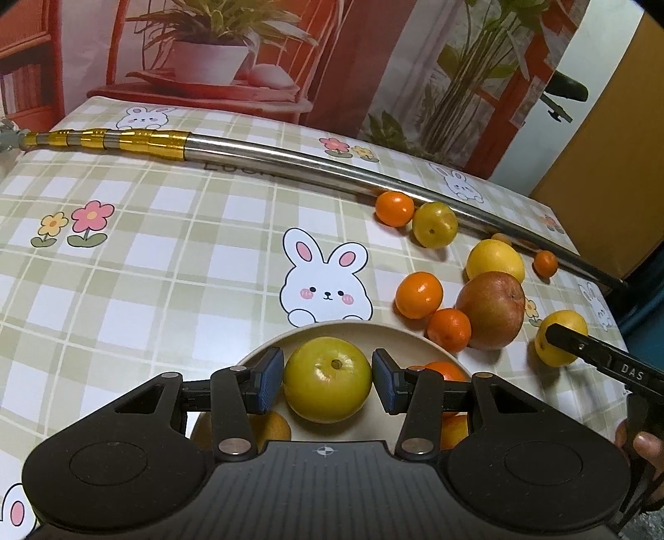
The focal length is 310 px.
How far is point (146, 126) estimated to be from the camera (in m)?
0.286

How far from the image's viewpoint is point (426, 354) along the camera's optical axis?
0.616 feet

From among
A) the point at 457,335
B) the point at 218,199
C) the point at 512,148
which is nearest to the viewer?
the point at 457,335

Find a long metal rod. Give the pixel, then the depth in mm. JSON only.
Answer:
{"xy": [290, 160], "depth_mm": 271}

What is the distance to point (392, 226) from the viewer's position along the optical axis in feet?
0.933

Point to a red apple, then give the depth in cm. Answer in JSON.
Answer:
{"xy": [491, 310], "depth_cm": 20.2}

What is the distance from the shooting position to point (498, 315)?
0.199m

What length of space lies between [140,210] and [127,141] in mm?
95

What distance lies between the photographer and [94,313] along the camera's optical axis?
155mm

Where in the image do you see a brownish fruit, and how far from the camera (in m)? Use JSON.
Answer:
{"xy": [270, 428], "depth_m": 0.126}

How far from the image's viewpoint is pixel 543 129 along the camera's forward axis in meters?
0.742

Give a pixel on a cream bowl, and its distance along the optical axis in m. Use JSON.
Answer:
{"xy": [353, 330], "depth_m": 0.181}

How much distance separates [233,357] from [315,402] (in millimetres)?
68

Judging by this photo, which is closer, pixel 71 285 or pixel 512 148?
pixel 71 285

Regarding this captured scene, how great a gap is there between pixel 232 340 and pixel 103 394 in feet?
0.284

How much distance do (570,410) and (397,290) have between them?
22.9 cm

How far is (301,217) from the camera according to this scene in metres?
0.260

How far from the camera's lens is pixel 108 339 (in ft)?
0.493

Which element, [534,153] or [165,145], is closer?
[165,145]

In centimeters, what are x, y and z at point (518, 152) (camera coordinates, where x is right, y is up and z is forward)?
(66.0, 44.1, 85.2)

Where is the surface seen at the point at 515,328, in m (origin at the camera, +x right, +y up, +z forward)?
(0.143, -0.036, 0.201)

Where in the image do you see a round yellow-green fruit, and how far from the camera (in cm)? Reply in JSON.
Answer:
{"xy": [327, 384], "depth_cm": 12.7}
